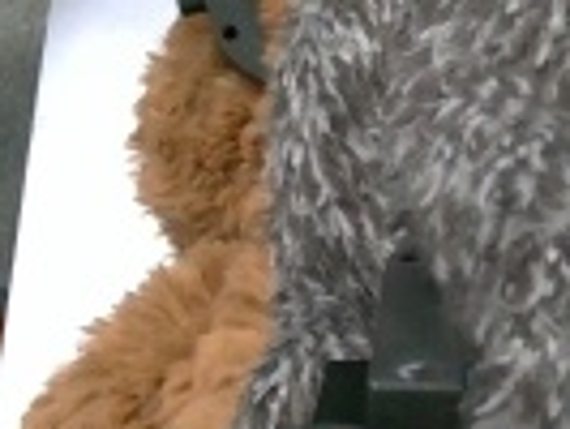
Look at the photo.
The image puts the surface at (x=306, y=83) at a depth of 0.116 m.
The depth of the surface at (x=310, y=362) is 0.108 m.
Seen from the camera, the grey limb located at (x=542, y=49) lies at a depth of 0.090 m.
For the surface at (x=75, y=208) versus the surface at (x=529, y=358), closer to the camera is the surface at (x=529, y=358).
